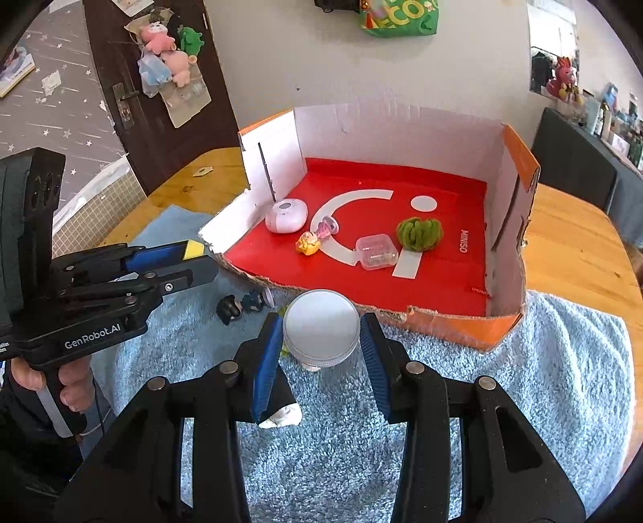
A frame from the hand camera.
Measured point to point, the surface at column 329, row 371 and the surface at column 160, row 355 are 16.1 cm apart.
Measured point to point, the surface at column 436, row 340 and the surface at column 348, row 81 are 129.8 cm apart.
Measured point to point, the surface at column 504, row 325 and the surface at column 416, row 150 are 23.0 cm apart.
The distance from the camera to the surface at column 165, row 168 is 111.7 cm.
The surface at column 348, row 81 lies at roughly 103.5 cm from the camera.
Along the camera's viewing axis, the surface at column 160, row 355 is 18.8 cm out.
